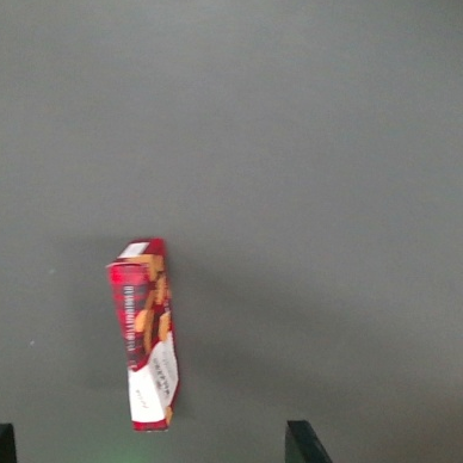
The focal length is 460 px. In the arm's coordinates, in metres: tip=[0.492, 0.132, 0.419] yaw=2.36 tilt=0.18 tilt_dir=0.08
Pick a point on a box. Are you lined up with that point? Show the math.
Box: at (139, 283)
Where the gripper would land: (208, 218)
Gap right in the image ~ -0.068 m
Gap up in the image ~ -0.051 m
Image right, in the arm's axes = (cos(yaw), sin(yaw)) = (cos(2.36), sin(2.36)) = (-0.710, 0.704)
Image up, in the arm's axes = (-sin(yaw), cos(yaw)) = (-0.704, -0.710)
Move = gap right * image right + gap up * image up = -0.068 * (-0.710, 0.704) + (-0.051) * (-0.704, -0.710) = (0.084, -0.012) m
Target = tip + move = (0.492, 0.132) + (0.084, -0.012) = (0.576, 0.120) m
Length of the move = sqrt(0.084**2 + (-0.012)**2) = 0.085 m
Lined up (within 0.02 m)? 0.085 >= 0.02, so no
